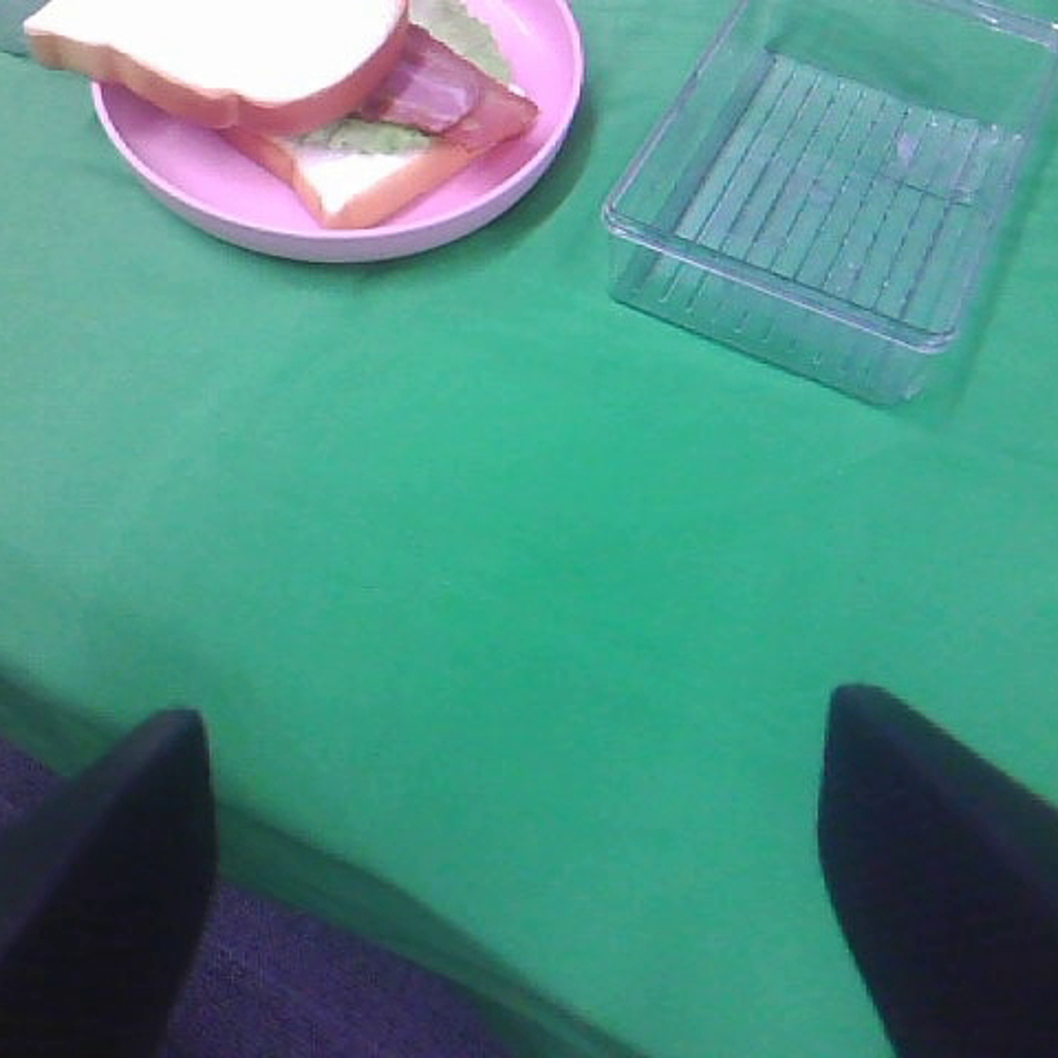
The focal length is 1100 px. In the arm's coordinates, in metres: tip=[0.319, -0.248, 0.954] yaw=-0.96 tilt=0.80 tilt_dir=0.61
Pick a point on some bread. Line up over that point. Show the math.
Bread: pixel (278, 67)
Where the gripper would land: (478, 920)
Offset right in the picture ≈ -0.080 m
Offset up in the picture ≈ 0.311 m
Picture right, in the arm's axes = (cos(yaw), sin(yaw)) = (cos(-0.96), sin(-0.96)) = (0.574, -0.819)
Picture up, in the arm's axes = (-sin(yaw), cos(yaw)) = (0.819, 0.574)
Move = offset right · picture right + offset up · picture up = -0.080 · (0.574, -0.819) + 0.311 · (0.819, 0.574) = (0.209, 0.244) m
Goal = tip + move = (0.319, -0.248) + (0.209, 0.244) = (0.528, -0.004) m
Length of the move = √(0.209² + 0.244²) = 0.321 m
Lined up before moving (within 0.02 m)? 0.321 ≥ 0.02, so no
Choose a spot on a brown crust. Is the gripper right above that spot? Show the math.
Brown crust: pixel (98, 60)
Where the gripper would land: (478, 920)
Offset right in the picture ≈ -0.153 m
Offset up in the picture ≈ 0.321 m
Picture right, in the arm's axes = (cos(yaw), sin(yaw)) = (cos(-0.96), sin(-0.96)) = (0.574, -0.819)
Picture up, in the arm's axes = (-sin(yaw), cos(yaw)) = (0.819, 0.574)
Move = offset right · picture right + offset up · picture up = -0.153 · (0.574, -0.819) + 0.321 · (0.819, 0.574) = (0.175, 0.310) m
Goal = tip + move = (0.319, -0.248) + (0.175, 0.310) = (0.494, 0.062) m
Length of the move = √(0.175² + 0.310²) = 0.356 m
Lined up (within 0.02 m)? 0.356 ≥ 0.02, so no
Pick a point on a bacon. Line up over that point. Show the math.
Bacon: pixel (437, 93)
Where the gripper would land: (478, 920)
Offset right in the picture ≈ -0.019 m
Offset up in the picture ≈ 0.320 m
Picture right, in the arm's axes = (cos(yaw), sin(yaw)) = (cos(-0.96), sin(-0.96)) = (0.574, -0.819)
Picture up, in the arm's axes = (-sin(yaw), cos(yaw)) = (0.819, 0.574)
Move = offset right · picture right + offset up · picture up = -0.019 · (0.574, -0.819) + 0.320 · (0.819, 0.574) = (0.251, 0.199) m
Goal = tip + move = (0.319, -0.248) + (0.251, 0.199) = (0.570, -0.049) m
Length of the move = √(0.251² + 0.199²) = 0.320 m
Lined up before moving (within 0.02 m)? 0.320 ≥ 0.02, so no
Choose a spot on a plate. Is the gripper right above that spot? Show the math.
Plate: pixel (186, 164)
Where the gripper would land: (478, 920)
Offset right in the picture ≈ -0.125 m
Offset up in the picture ≈ 0.301 m
Picture right, in the arm's axes = (cos(yaw), sin(yaw)) = (cos(-0.96), sin(-0.96)) = (0.574, -0.819)
Picture up, in the arm's axes = (-sin(yaw), cos(yaw)) = (0.819, 0.574)
Move = offset right · picture right + offset up · picture up = -0.125 · (0.574, -0.819) + 0.301 · (0.819, 0.574) = (0.175, 0.275) m
Goal = tip + move = (0.319, -0.248) + (0.175, 0.275) = (0.494, 0.027) m
Length of the move = √(0.175² + 0.275²) = 0.326 m
Lined up (within 0.02 m)? 0.326 ≥ 0.02, so no
